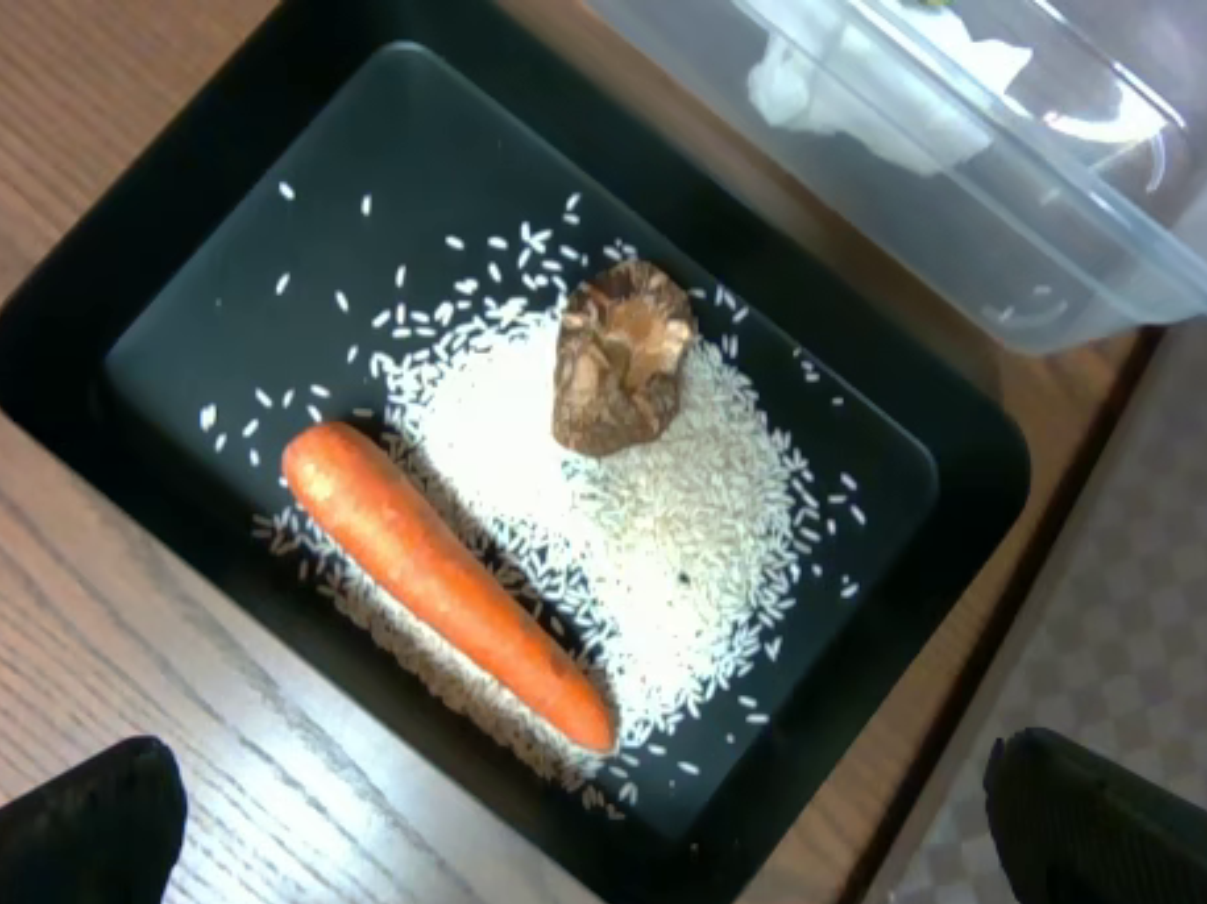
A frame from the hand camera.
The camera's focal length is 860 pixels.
A grasp on the carrot requires a jaw opening of about 0.9 in.
Taking its longest dimension, the carrot measures about 5.3 in.
The carrot has a depth from the camera of 9.9 in.
The 3D distance between the black tray near <146, 328> and the carrot near <351, 486> comes to 3.9 in.
